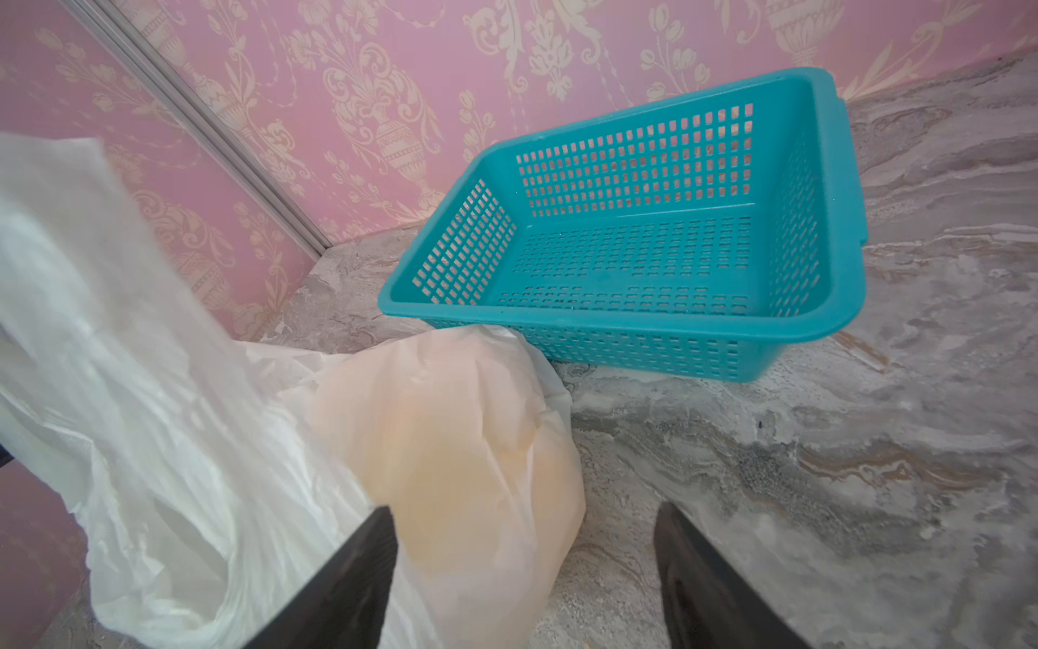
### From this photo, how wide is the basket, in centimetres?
32.4 cm.

